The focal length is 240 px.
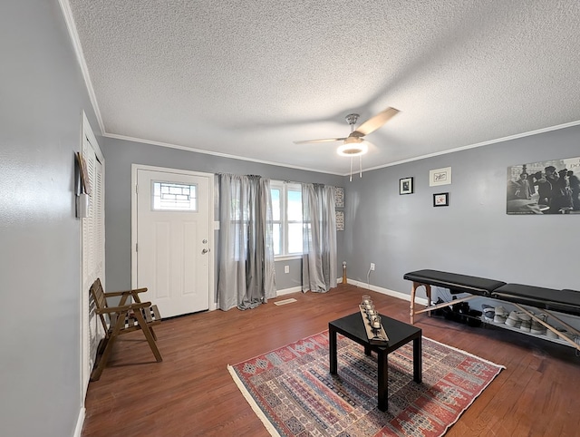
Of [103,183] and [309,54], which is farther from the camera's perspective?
[103,183]

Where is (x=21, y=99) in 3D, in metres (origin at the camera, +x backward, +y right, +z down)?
(-0.77, -0.87, -0.39)

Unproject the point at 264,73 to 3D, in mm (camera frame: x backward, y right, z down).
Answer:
(-1721, -187, -1049)

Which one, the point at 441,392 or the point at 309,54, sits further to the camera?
the point at 441,392

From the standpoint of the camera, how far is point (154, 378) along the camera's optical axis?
6.70 ft

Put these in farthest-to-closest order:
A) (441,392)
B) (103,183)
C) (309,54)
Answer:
(103,183)
(441,392)
(309,54)

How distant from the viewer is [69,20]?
126 cm

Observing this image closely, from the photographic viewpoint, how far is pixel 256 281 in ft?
12.7

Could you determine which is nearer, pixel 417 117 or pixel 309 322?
pixel 417 117

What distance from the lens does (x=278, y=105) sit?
217cm

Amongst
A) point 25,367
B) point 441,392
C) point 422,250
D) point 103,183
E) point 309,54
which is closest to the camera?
point 25,367

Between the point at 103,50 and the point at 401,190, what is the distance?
4.16m

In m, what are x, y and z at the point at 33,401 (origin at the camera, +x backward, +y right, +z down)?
(-0.83, -0.90, 0.64)

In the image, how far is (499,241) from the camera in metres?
3.08

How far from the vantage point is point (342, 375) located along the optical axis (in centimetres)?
206

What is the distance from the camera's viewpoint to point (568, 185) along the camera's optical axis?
2.60 m

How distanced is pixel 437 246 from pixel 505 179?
124 cm

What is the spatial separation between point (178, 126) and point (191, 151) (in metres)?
0.82

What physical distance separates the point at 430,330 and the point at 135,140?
442 cm

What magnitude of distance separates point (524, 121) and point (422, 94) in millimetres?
1470

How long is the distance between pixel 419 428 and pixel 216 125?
3.09 m

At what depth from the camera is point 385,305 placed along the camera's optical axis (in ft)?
12.4

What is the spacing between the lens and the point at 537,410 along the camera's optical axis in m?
1.68
